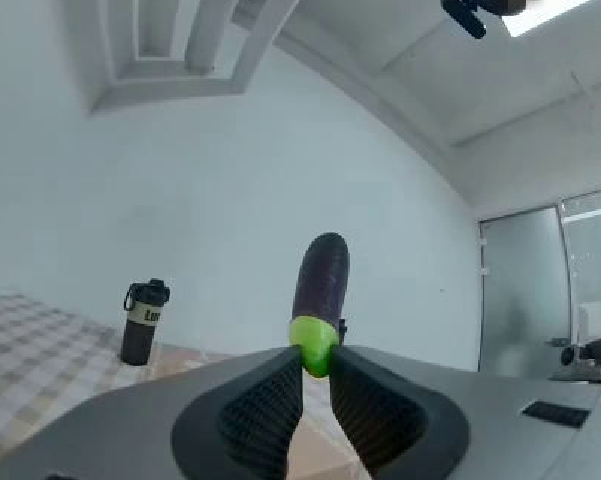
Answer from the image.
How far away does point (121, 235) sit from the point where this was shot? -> 684 mm
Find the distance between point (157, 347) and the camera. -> 635 mm
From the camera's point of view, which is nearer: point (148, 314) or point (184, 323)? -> point (148, 314)
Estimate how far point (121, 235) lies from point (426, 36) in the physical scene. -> 2693 mm
